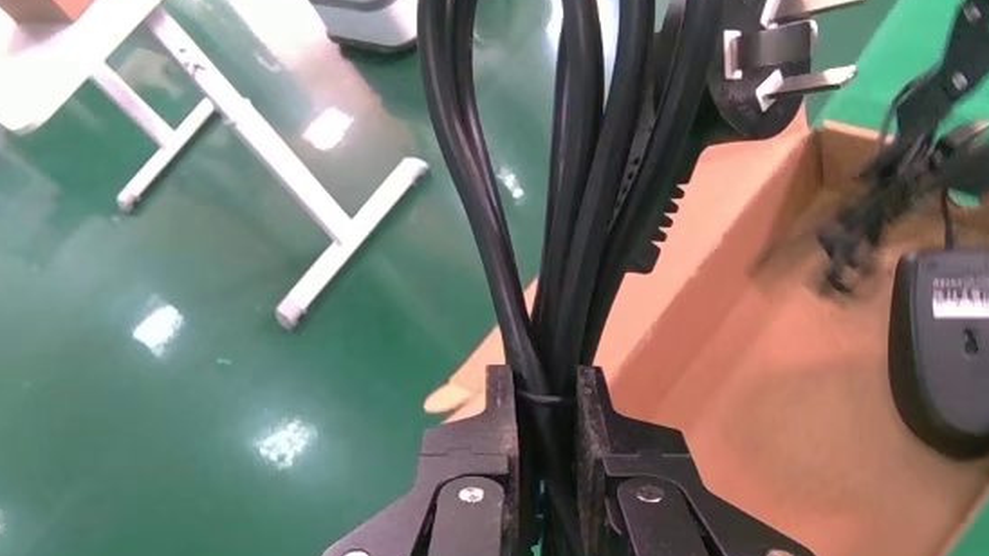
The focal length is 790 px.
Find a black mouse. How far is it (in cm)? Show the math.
Position in the image: (957, 325)
Edges: (959, 250), (959, 457)
Apparent size = 457 - 250 = 207 px
Real size ≈ 10.4 cm
Distance from the camera = focal length × real size / apparent size = 790 × 10.4 / 207 = 39.7 cm
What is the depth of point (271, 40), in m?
2.556
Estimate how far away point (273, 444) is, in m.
1.682
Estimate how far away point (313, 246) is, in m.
1.962
